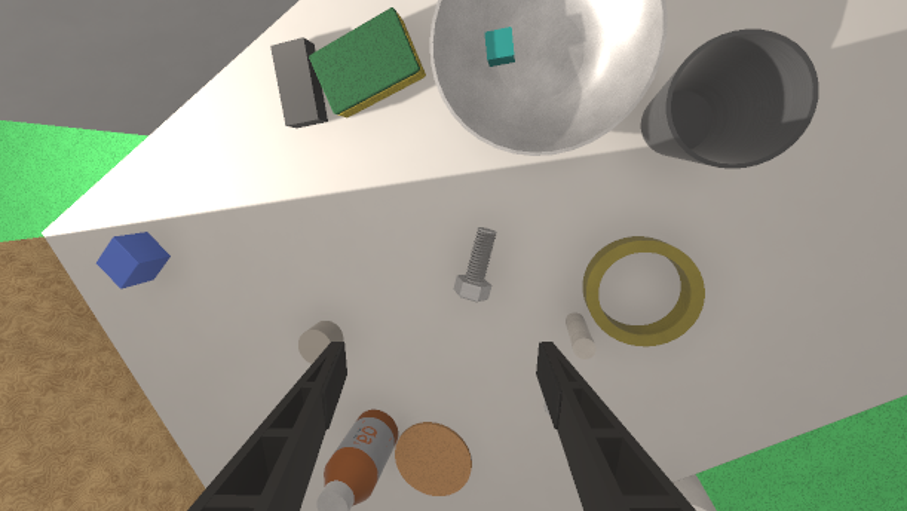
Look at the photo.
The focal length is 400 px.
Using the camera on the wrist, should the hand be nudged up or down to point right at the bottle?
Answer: down
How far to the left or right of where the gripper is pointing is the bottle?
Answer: 8.0 centimeters left
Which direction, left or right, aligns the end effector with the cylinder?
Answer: right
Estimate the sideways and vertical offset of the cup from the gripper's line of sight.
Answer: 22.8 centimeters right, 10.6 centimeters up
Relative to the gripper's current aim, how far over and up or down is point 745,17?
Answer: 25.2 centimeters right, 17.2 centimeters up
